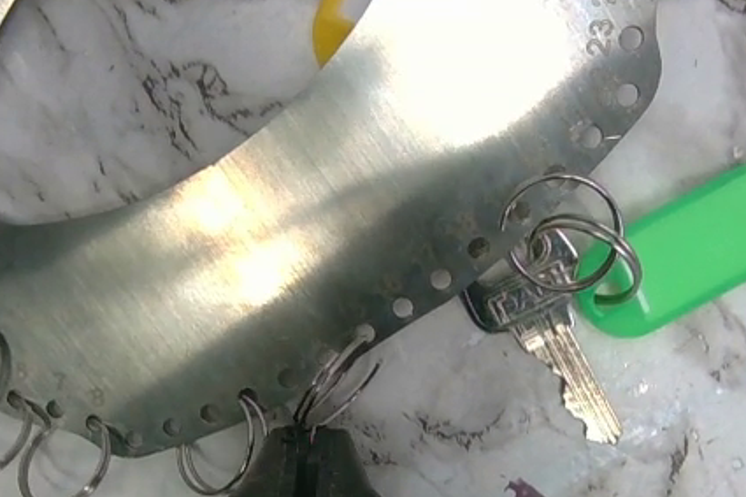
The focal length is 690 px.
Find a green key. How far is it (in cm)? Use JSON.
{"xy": [736, 227], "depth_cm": 13.6}
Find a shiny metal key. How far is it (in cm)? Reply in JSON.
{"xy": [513, 306], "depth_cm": 14.4}
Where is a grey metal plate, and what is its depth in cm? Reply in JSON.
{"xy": [487, 64], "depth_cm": 12.9}
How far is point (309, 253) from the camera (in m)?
0.140
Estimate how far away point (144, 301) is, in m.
0.145
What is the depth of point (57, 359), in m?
0.150
